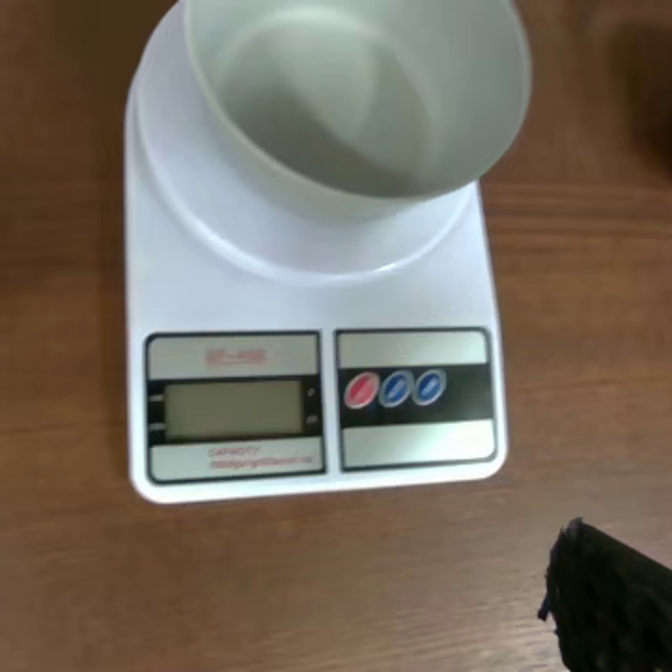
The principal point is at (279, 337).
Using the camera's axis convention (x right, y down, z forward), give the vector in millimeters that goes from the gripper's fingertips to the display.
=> -23, -6, 134
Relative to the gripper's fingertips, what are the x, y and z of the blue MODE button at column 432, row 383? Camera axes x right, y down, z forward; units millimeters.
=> 65, -15, 154
